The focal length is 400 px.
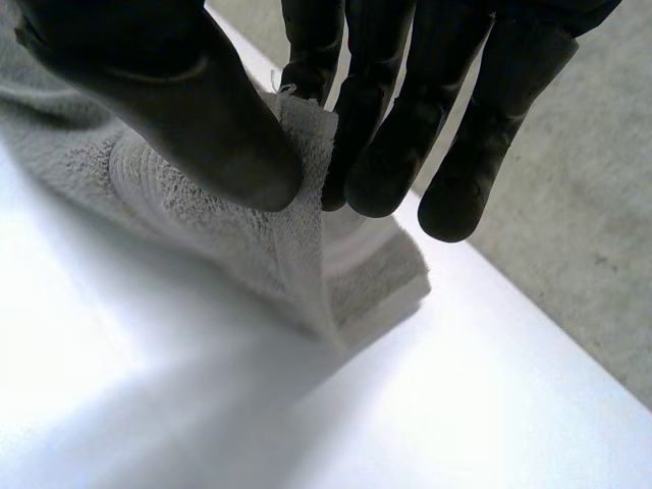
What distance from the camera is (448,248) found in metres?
0.572

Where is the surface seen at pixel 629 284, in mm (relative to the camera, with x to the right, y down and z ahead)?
(407, 58, 527)

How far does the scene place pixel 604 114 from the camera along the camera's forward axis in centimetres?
51.1

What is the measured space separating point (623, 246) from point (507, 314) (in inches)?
7.21

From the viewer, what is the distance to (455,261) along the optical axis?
0.551 metres

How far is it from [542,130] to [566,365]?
0.313m

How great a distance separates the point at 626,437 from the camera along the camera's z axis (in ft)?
1.464

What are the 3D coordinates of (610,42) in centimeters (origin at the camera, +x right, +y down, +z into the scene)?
(35.9, -24.8, 49.5)

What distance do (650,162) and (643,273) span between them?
0.142 meters

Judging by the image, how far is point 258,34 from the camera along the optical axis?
804 mm

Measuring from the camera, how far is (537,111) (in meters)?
0.553

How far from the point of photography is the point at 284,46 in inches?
30.45

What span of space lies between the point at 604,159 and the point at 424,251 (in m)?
0.266

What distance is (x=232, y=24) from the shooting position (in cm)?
83.8

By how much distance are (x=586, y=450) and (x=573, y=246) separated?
0.909 ft

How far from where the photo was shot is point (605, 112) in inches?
20.09

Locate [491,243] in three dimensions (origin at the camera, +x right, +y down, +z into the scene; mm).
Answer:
(261, 4, 619)

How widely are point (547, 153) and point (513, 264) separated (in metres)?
0.167
